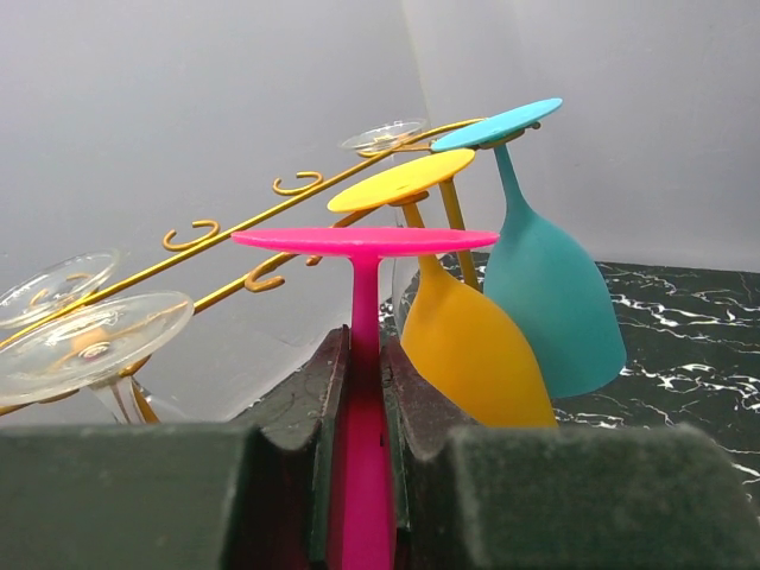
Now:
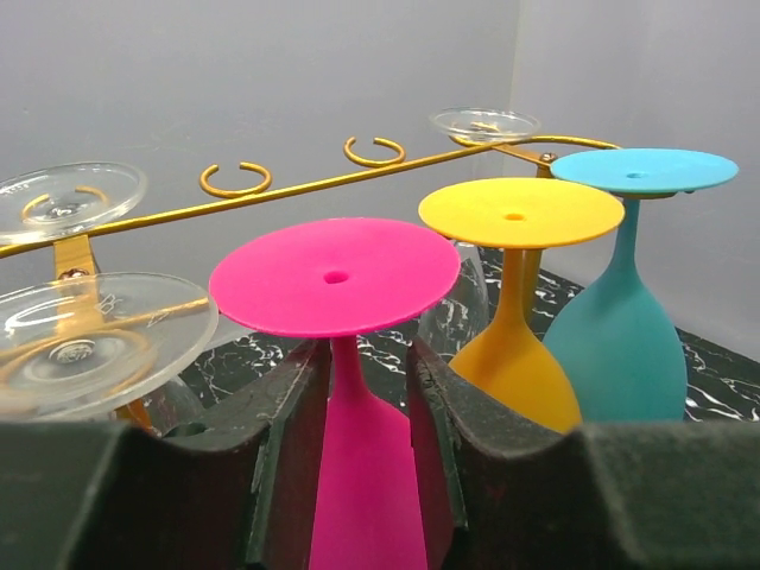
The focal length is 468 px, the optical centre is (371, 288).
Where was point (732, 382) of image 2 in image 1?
[703, 294]
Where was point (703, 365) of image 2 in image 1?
[674, 288]
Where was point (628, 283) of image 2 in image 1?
[526, 216]
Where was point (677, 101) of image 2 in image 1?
[564, 74]
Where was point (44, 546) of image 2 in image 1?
on the gripper
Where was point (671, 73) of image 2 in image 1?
[549, 53]
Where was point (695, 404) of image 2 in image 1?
[675, 323]
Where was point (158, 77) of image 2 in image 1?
[115, 194]
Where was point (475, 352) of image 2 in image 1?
[416, 304]
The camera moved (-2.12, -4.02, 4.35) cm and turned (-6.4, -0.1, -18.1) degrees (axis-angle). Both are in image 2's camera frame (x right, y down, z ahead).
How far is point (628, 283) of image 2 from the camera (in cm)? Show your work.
Match in image 1: (526, 216)
Lens distortion: small
Without the rotation = (526, 216) rotated by (6.4, 0.1, 18.1) degrees = (553, 216)
Parallax in x = 553 - 628 = -75 px
Pixels from centre = 553 - 371 = 182 px
Depth = (focal length * move right - pixels from centre * move ahead) / parallax = (468 * (-2.12) - 182 * 4.35) / (-75) = (-992.16 - 791.7) / (-75) = -1783.86 / (-75) = 23.8 cm
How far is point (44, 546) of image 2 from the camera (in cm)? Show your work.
Match in image 1: it moves with the camera, so can't triangulate
Depth ~ 2.9 cm
